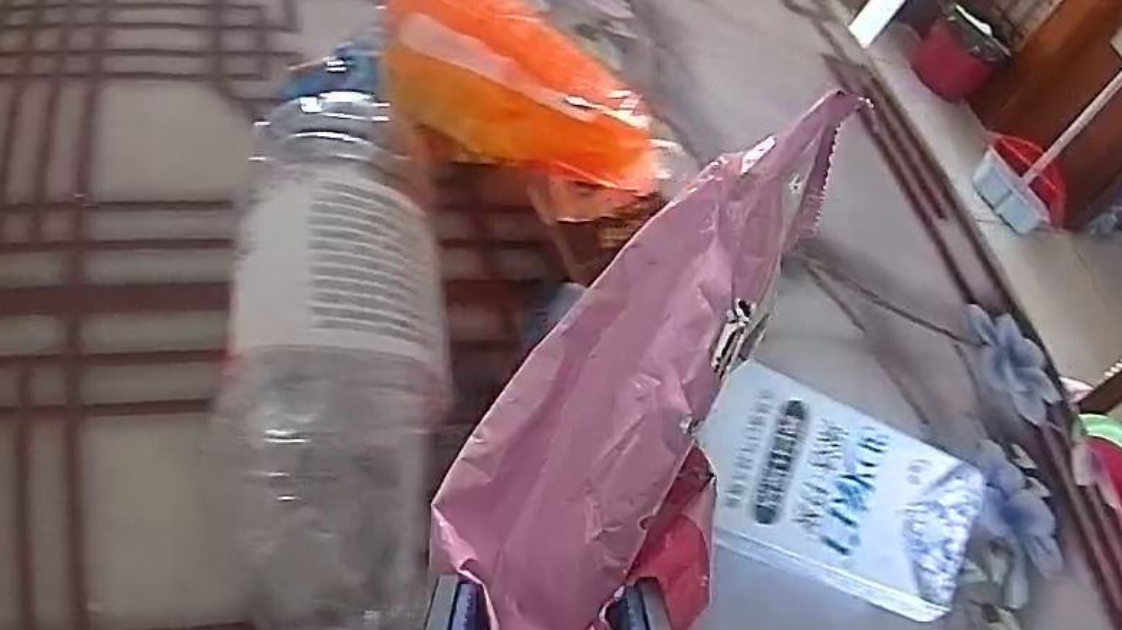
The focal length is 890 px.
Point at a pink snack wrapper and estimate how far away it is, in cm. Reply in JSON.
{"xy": [583, 490], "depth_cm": 12.3}
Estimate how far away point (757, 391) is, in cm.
24.3
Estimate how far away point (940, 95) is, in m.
2.248
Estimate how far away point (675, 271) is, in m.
0.119
